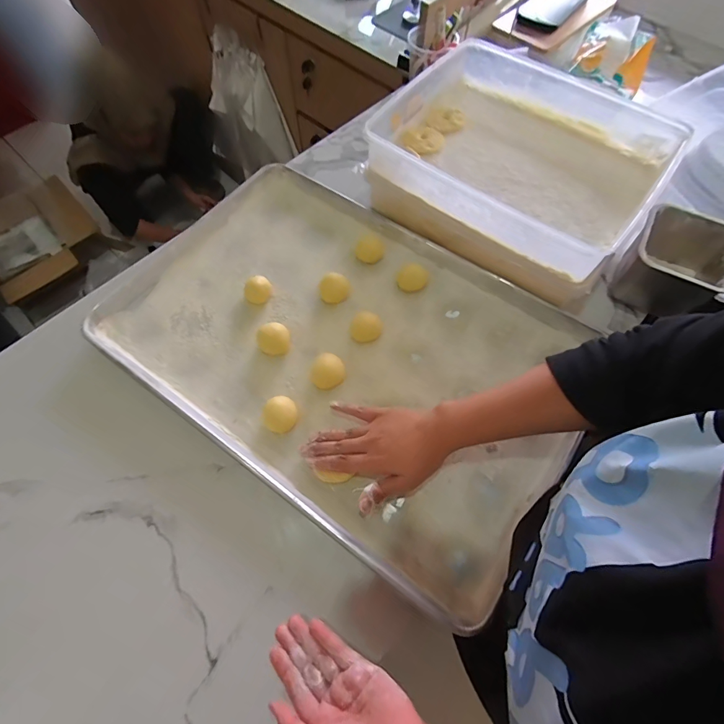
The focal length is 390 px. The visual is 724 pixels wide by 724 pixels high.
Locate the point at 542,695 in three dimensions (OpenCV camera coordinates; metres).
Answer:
(0.093, 0.172, 0.202)

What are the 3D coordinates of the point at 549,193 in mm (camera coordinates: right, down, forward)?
(261, -235, 544)

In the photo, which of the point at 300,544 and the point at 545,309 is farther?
the point at 545,309

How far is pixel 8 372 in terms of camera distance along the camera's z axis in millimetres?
507

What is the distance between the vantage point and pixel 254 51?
1.075 m

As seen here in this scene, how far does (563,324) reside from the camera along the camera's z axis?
52.4 centimetres

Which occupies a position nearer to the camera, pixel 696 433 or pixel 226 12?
pixel 696 433

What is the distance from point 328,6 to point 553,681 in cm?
127.6

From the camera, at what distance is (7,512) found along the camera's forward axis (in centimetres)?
43.5

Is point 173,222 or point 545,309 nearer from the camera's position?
point 545,309

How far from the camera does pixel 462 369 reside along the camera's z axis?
0.514 metres

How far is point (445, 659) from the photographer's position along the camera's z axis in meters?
0.523

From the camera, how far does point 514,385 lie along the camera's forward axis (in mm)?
392

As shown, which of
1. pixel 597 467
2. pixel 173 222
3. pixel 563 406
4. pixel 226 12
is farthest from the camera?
pixel 173 222

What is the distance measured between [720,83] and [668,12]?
0.335 meters

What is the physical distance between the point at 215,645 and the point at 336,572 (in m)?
0.134

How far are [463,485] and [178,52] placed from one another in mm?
1581

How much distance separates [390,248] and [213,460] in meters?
0.393

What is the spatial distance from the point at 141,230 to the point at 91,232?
0.286 meters

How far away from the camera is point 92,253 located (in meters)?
1.523

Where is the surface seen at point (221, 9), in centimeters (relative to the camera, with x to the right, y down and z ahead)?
(-37.7, -94.6, 105.0)

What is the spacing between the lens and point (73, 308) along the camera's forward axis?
54.8cm

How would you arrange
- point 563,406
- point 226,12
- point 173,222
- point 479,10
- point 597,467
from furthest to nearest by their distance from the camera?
point 173,222 > point 226,12 > point 479,10 > point 563,406 > point 597,467
